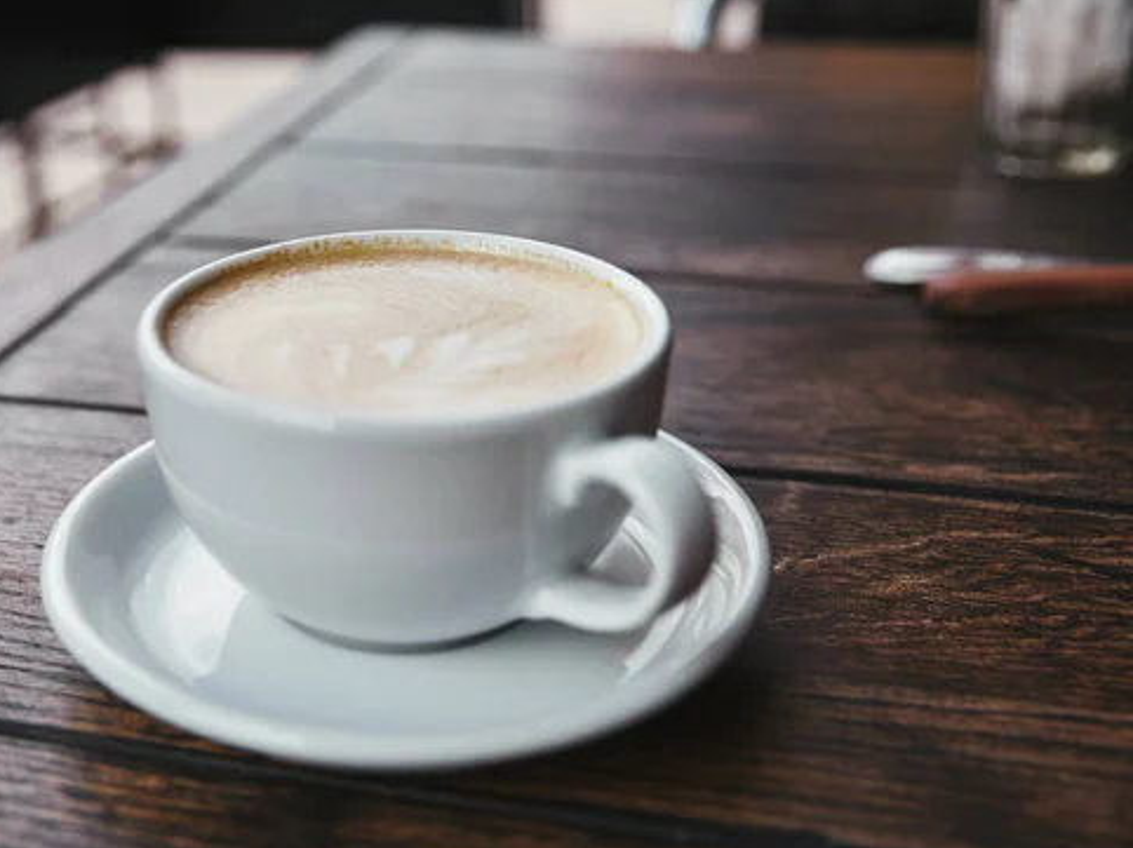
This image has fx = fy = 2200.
(1) Work out how far the white saucer is from the camera's viewpoint.
Solution: Approximately 46.7 centimeters
(2) Between the white saucer near 367,696 and the white coffee cup near 433,489, what's the distance?
Solution: Approximately 5.1 centimeters
(3) From where this photo was taken, how far away is the spot at 772,337?
Solution: Approximately 69.4 centimeters
(4) What's the depth of the white coffee cup in this frame?
Solution: Approximately 44.6 centimeters
(5) How far apart are the spot at 772,337 and the spot at 504,541 in real space, point to point?
Solution: Approximately 25.8 centimeters
